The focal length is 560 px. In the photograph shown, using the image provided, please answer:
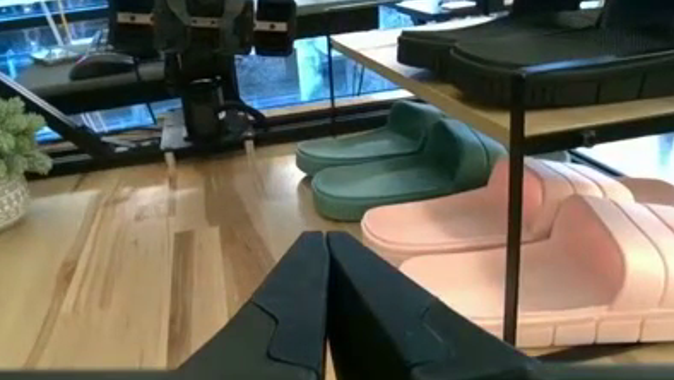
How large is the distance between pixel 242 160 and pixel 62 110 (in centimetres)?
51.7

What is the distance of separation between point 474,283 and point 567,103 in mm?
148

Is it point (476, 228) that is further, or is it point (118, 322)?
point (476, 228)

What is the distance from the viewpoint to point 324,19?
1.128 m

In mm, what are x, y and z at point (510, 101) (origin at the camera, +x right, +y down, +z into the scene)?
(94, -49, 312)

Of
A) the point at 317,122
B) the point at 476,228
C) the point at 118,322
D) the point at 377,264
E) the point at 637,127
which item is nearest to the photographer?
the point at 377,264

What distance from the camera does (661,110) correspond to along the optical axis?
304 mm

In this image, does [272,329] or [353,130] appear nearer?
[272,329]

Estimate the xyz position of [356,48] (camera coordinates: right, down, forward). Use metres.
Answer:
(0.019, -0.148, 0.575)

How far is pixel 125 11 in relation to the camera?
0.531 metres

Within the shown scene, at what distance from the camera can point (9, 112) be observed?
1.833 ft

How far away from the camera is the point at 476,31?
0.449 metres

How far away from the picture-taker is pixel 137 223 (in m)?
0.535

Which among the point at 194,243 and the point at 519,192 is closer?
the point at 519,192

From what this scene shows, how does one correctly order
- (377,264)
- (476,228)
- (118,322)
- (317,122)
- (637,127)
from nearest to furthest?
(377,264) < (637,127) < (118,322) < (476,228) < (317,122)

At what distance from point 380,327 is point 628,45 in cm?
32.7

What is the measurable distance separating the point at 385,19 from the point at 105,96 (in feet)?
2.008

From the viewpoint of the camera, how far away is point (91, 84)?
3.266 ft

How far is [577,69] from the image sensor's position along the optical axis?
0.965 ft

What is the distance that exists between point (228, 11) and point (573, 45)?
338mm

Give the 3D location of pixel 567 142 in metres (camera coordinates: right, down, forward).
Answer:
(0.118, -0.025, 0.299)

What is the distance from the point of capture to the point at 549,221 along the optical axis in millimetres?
442

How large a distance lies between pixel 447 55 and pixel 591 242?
0.164m
